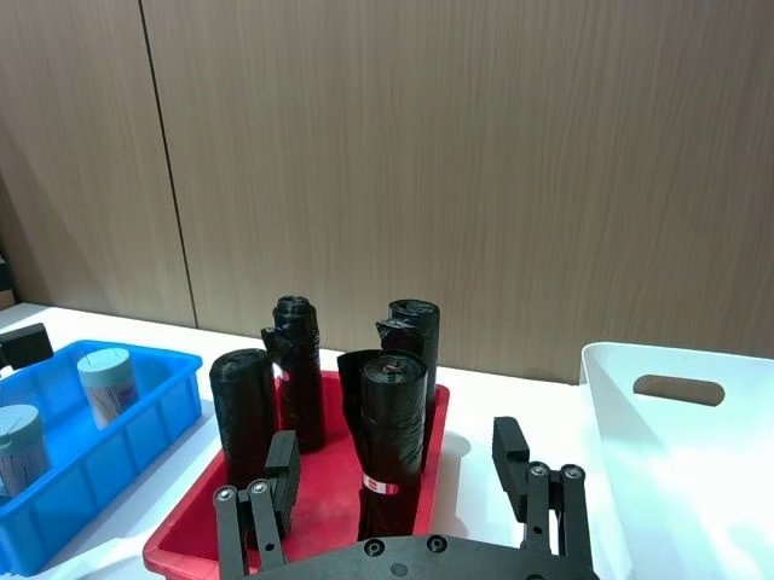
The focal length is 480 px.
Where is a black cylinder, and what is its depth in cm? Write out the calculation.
Pixel: (240, 375)
Edge pixels: (218, 423), (274, 413)
Size in the image = sqrt((274 - 218)^2 + (423 - 413)^2) = 57 px
True size ≈ 4.0 cm
Depth = focal length * true size / size in the image = 480 * 4.0 / 57 = 33.7 cm
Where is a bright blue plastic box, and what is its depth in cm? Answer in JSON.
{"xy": [94, 462], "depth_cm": 40.3}
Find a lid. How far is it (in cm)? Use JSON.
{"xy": [19, 419], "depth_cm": 40.2}
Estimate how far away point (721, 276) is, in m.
0.509
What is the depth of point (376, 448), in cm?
33.3
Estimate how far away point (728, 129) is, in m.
0.461
